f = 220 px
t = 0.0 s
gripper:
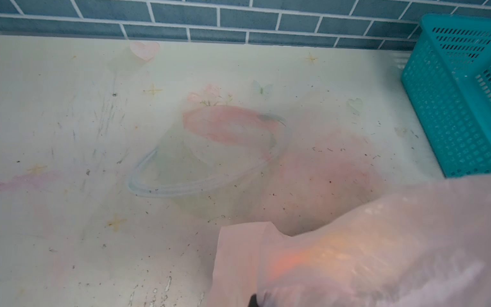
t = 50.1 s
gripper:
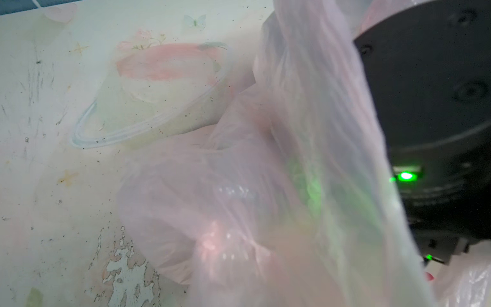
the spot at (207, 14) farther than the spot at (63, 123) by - 4 in.
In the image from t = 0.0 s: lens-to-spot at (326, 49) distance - 20 in.
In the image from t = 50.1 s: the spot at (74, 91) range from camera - 14 in.
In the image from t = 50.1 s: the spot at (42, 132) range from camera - 13 in.
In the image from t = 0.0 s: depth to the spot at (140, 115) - 15 in.
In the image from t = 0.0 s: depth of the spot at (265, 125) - 16 in.
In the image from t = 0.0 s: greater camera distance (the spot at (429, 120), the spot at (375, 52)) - The spot at (375, 52).
